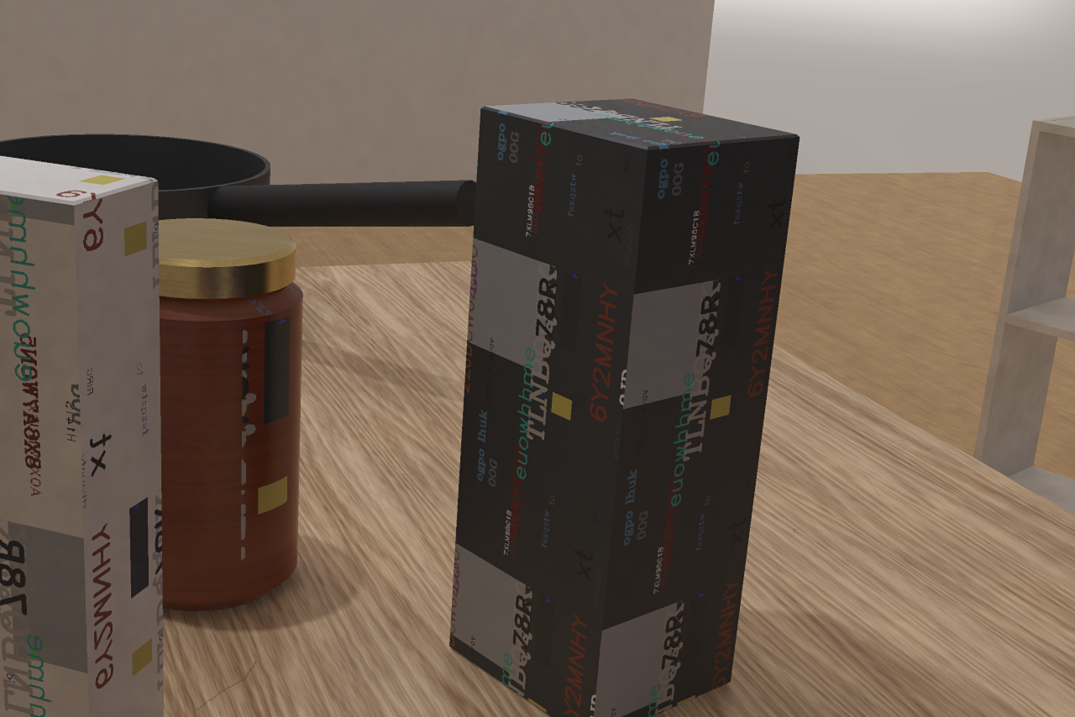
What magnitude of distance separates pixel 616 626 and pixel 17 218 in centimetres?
21.5

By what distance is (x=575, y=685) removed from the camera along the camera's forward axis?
461 millimetres

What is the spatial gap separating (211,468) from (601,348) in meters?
0.158

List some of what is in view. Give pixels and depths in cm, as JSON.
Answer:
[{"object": "jar", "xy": [228, 410], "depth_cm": 49.8}]

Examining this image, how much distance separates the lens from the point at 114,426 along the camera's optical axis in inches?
15.47

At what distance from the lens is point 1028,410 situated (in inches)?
83.33

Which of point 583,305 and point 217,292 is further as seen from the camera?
point 217,292

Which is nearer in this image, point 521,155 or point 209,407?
point 521,155

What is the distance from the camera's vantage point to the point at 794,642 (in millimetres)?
534

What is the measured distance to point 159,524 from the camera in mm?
425

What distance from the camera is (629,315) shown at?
1.367ft

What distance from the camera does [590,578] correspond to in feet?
1.469

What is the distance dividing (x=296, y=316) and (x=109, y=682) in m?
0.152

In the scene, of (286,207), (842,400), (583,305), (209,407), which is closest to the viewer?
(583,305)

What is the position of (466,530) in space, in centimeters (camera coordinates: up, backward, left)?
(-5.9, -49.3, 2.4)

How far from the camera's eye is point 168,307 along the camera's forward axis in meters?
0.486

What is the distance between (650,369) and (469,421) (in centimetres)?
8.1

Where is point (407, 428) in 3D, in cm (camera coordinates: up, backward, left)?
(-3.5, -71.4, 6.4)
